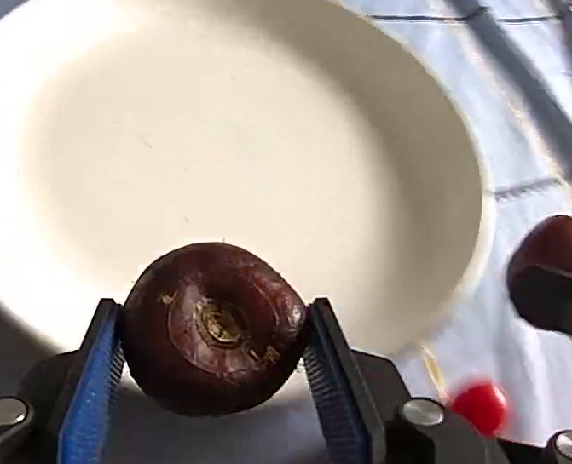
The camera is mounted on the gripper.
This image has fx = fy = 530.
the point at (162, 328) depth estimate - 10.7 cm
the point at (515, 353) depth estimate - 23.8 cm
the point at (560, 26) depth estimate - 43.2 cm
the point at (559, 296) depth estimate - 14.5 cm
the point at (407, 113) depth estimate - 28.2 cm
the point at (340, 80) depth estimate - 29.7 cm
